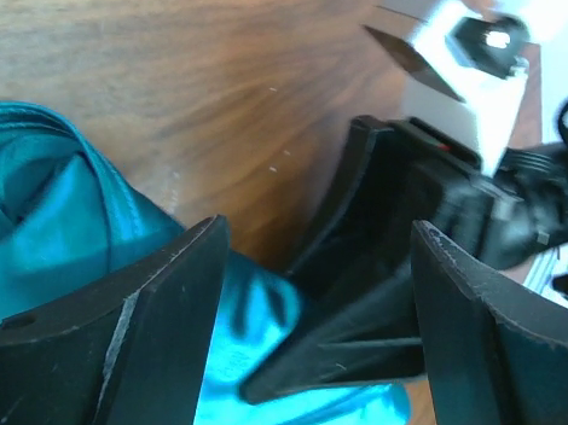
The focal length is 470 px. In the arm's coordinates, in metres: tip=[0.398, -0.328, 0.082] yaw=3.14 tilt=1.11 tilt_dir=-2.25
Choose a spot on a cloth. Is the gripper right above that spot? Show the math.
Cloth: at (47, 217)
Spot straight below the gripper: (191, 205)
Gap right in the picture ≈ -0.061 m
Gap up in the picture ≈ 0.008 m, ignoring height (the point only appears below the landing spot because of the viewpoint)
Picture right, in the arm's axes = (cos(yaw), sin(yaw)) = (cos(3.14), sin(3.14)) = (-1.000, 0.002)
Picture up, in the arm's axes = (-sin(yaw), cos(yaw)) = (-0.002, -1.000)
Move = gap right × picture right + gap up × picture up = -0.061 × (-1.000, 0.002) + 0.008 × (-0.002, -1.000) = (0.061, -0.008) m
New position = tip + move = (0.398, -0.328) + (0.061, -0.008) = (0.459, -0.336) m
Distance to move = √(0.061² + (-0.008)²) = 0.062 m
Lined up (within 0.02 m)? 0.062 ≥ 0.02, so no
